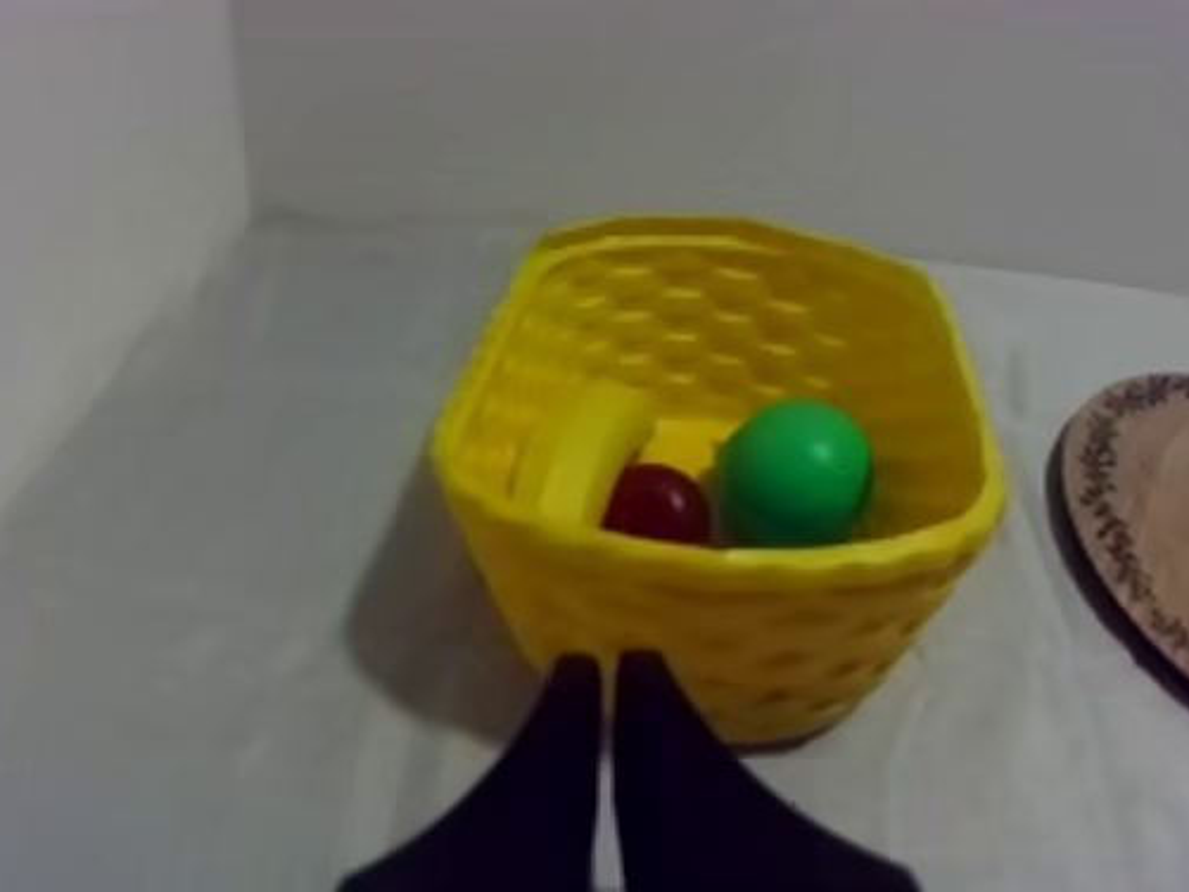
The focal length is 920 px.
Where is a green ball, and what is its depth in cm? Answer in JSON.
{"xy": [793, 475], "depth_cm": 36.5}
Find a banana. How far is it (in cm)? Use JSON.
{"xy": [589, 437], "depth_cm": 38.3}
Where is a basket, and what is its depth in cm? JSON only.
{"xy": [732, 314], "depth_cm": 44.7}
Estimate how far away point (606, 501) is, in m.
0.367
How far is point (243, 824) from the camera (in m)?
0.296
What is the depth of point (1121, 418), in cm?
47.6
